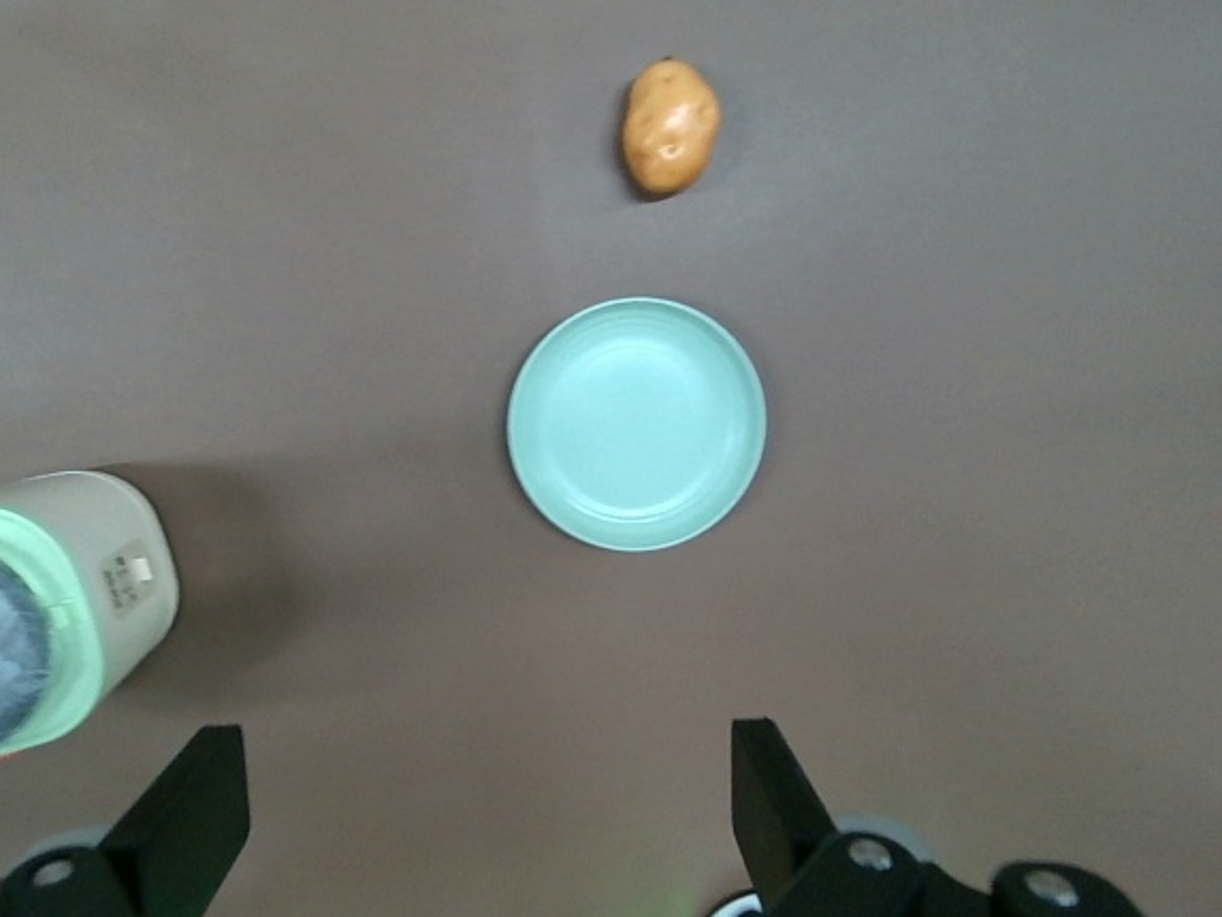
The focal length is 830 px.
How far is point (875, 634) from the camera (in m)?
0.692
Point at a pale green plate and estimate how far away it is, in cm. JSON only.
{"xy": [638, 423], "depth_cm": 65.1}
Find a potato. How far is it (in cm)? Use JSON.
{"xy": [672, 129], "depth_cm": 57.6}
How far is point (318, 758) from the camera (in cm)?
69.8
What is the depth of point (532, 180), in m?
0.627
